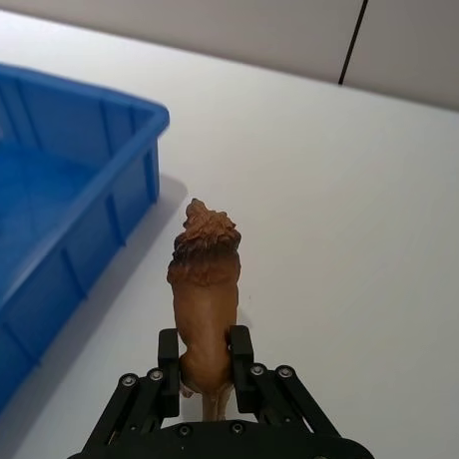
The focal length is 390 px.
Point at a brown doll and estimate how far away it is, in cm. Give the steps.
Location: (205, 268)
Endpoints: (196, 392), (207, 209)
Size in pixels = sqrt((207 - 196)**2 + (392 - 209)**2) = 183 px
Physical size ~ 7.5 cm
Distance = focal length * physical size / size in pixels = 390 * 7.5 / 183 = 16.0 cm
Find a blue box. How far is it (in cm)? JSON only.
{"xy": [60, 150], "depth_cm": 32.5}
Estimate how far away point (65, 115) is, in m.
0.294
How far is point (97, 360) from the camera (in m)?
0.223
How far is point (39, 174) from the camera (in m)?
0.319
